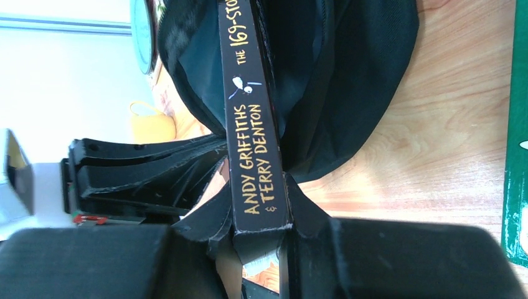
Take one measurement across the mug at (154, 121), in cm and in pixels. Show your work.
Actual span ~ 9.9 cm
Edges: (129, 123), (173, 120)
Apparent span = sqrt((173 - 129)**2 + (123 - 120)**2) = 44 px
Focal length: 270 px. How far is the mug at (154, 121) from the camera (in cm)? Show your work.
Distance from the camera = focal length * actual span / apparent span = 270 * 9.9 / 44 = 60.8 cm
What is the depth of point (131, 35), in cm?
85.4
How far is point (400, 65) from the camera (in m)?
0.18
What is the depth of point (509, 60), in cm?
14.0
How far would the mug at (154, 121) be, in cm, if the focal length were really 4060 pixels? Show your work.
Distance from the camera = focal length * actual span / apparent span = 4060 * 9.9 / 44 = 913.5 cm
